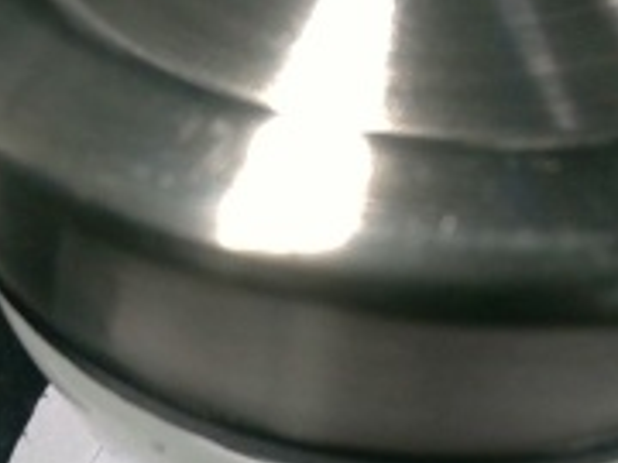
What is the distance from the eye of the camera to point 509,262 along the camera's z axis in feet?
0.14

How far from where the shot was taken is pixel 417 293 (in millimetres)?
43

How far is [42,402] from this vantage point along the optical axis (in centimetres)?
19.3

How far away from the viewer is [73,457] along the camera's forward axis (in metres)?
0.19

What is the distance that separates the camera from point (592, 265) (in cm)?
4.3
